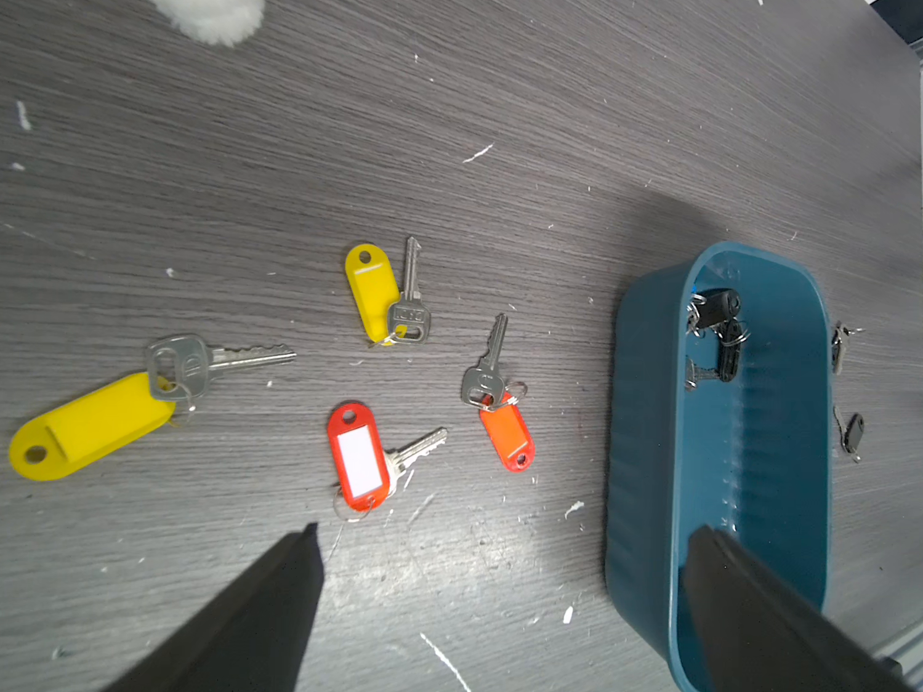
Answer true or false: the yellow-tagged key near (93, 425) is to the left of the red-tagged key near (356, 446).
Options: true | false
true
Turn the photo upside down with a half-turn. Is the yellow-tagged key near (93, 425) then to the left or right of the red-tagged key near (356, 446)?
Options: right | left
right
